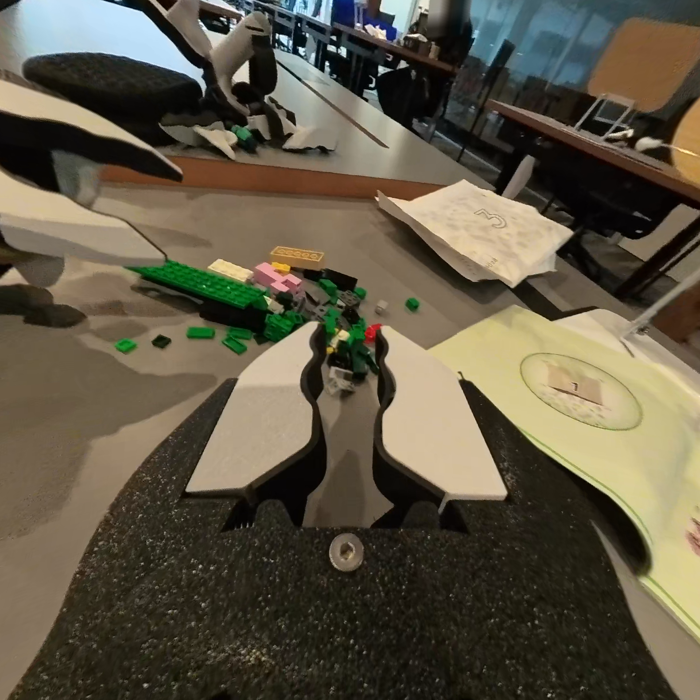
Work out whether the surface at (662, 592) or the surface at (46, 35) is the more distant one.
The surface at (46, 35)

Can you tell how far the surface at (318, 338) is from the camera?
12.1 cm

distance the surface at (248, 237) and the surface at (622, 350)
41.4 cm

